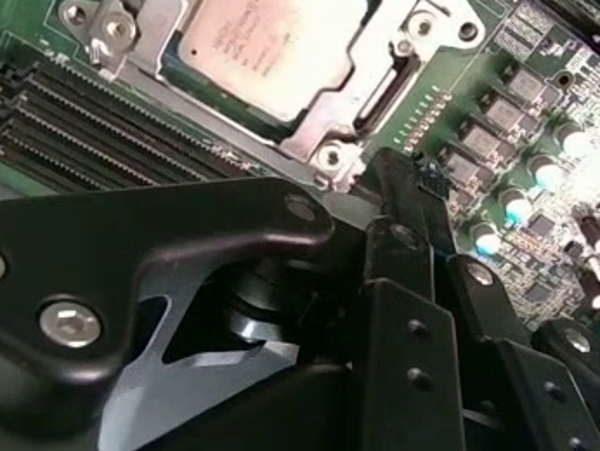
Which is farther out, the spot at 387,127 or the spot at 84,366? Answer: The spot at 387,127
i need the depth for the spot at 243,448
Measure in meters. Answer: 0.072 meters
is the spot at 217,61 behind the spot at 354,349 depth-wise
Return a boolean. Answer: True
What's the distance to the spot at 75,130 from the camera position? Measure in meters. Answer: 0.210 meters
